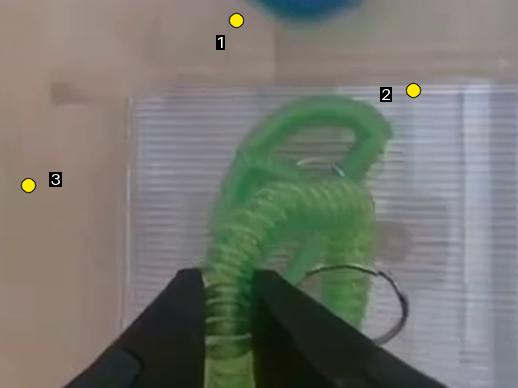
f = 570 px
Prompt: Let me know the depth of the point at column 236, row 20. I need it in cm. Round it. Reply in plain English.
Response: It's 23 centimetres away.

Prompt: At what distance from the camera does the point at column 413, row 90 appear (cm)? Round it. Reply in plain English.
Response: Maybe 22 centimetres.

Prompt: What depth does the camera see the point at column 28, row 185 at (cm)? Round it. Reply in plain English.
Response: Approximately 23 centimetres.

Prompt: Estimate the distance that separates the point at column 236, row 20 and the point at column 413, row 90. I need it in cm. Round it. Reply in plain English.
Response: ~7 centimetres

